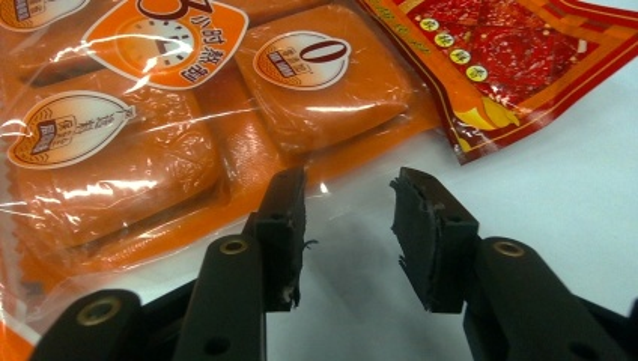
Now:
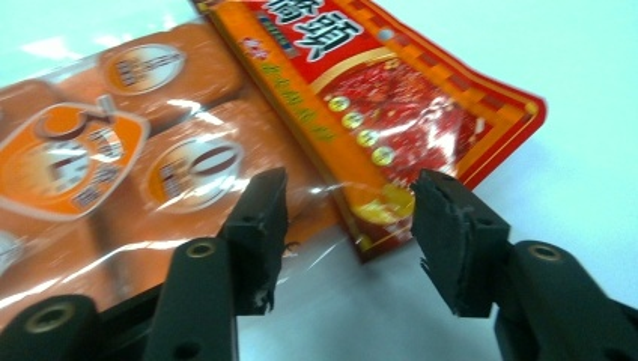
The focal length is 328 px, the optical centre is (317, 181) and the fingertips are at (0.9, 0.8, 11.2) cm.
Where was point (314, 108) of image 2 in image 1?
[406, 25]
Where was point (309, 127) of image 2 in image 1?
[405, 38]
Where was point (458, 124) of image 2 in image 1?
[555, 47]
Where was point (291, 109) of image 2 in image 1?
[386, 20]
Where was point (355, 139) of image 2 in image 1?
[449, 56]
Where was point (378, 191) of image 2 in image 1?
[475, 101]
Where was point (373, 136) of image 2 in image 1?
[466, 55]
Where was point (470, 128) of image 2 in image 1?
[571, 49]
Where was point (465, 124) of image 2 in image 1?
[564, 46]
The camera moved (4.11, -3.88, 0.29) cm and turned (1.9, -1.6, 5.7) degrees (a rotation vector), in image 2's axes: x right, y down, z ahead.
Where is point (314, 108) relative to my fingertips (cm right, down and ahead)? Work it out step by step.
Same point in image 1: (406, 25)
Lens distortion: small
With the camera's turn undone = (406, 25) rotated by (-1.9, 1.6, -5.7) degrees = (399, 29)
Disparity in x = 399 − 314 = 85 px
Pixels from centre = 399 − 317 = 82 px
Depth = (focal length × move right − pixels from centre × move ahead) ÷ disparity = (328 × 4.11 − 82 × 0.29) ÷ 85 = (1348.08 − 23.78) ÷ 85 = 1324.3 ÷ 85 = 15.6 cm
Right of the camera = (x − centre x) × depth ÷ focal length = (314 − 317) × 15.6 ÷ 328 = -0.1 cm
Down from the camera = (y − centre y) × depth ÷ focal length = (108 − 181) × 15.6 ÷ 328 = -3.5 cm
Offset = (right, down, depth) − fingertips = (-0.1, -3.5, 15.6) − (0.9, 0.8, 11.2) = (-1.0, -4.3, 4.4) cm
If I closed now, would that point be between the fingertips? no
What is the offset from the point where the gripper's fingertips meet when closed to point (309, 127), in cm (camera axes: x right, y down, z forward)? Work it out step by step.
Same point in image 1: (405, 38)
Lens distortion: small
With the camera's turn undone = (405, 38) rotated by (-1.9, 1.6, -5.7) degrees = (399, 41)
Disparity in x = 399 − 309 = 90 px
Pixels from centre = 399 − 317 = 82 px
Depth = (focal length × move right − pixels from centre × move ahead) ÷ disparity = (328 × 4.11 − 82 × 0.29) ÷ 90 = (1348.08 − 23.78) ÷ 90 = 1324.3 ÷ 90 = 14.7 cm
Right of the camera = (x − centre x) × depth ÷ focal length = (309 − 317) × 14.7 ÷ 328 = -0.4 cm
Down from the camera = (y − centre y) × depth ÷ focal length = (127 − 181) × 14.7 ÷ 328 = -2.4 cm
Offset = (right, down, depth) − fingertips = (-0.4, -2.4, 14.7) − (0.9, 0.8, 11.2) = (-1.3, -3.2, 3.5) cm
If I closed now, would that point be between the fingertips? no
